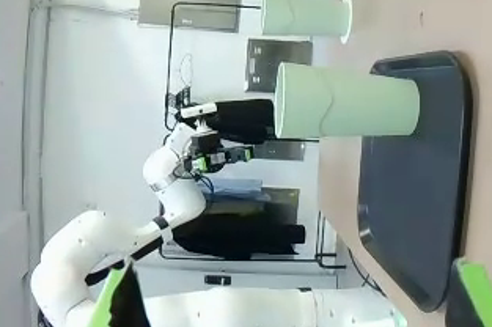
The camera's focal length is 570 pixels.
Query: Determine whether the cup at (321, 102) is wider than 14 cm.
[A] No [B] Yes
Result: A
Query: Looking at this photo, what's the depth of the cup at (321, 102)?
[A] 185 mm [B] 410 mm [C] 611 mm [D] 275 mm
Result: C
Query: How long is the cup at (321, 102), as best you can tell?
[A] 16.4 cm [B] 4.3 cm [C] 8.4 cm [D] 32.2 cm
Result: A
